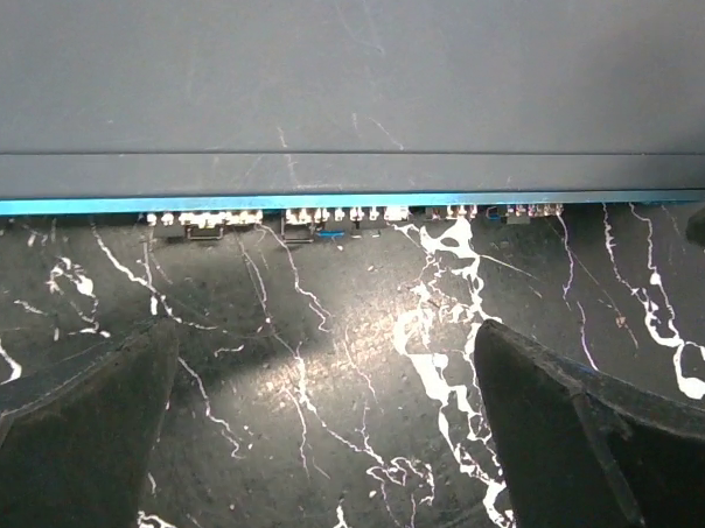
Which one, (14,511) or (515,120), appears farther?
(515,120)

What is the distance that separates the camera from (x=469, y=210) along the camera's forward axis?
0.824 feet

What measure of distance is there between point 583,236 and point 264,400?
0.187m

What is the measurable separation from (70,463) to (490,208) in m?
0.217

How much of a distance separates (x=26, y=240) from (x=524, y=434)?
203mm

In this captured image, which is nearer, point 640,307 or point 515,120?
point 515,120

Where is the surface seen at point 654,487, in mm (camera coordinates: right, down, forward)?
(41, 30, 69)

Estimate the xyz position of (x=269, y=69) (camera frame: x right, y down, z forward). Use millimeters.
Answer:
(-31, -72, 186)

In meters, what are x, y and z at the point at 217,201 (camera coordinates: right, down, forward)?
(-0.049, -0.023, 0.183)

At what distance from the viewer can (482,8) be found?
0.678 ft

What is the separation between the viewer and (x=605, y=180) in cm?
22.4

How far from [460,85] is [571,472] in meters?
0.158

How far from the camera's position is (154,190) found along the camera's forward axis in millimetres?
177

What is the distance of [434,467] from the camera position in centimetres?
25.7

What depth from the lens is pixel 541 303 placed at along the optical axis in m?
0.269

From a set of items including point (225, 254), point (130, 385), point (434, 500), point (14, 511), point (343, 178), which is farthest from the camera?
point (434, 500)

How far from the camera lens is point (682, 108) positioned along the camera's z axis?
0.768 ft

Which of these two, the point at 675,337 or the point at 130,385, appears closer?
the point at 130,385

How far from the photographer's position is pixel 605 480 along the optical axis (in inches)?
3.19

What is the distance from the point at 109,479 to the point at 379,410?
0.162 m

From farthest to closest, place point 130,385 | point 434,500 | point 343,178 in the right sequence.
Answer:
point 434,500
point 343,178
point 130,385

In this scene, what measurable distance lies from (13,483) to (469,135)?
188 mm

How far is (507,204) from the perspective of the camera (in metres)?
0.214
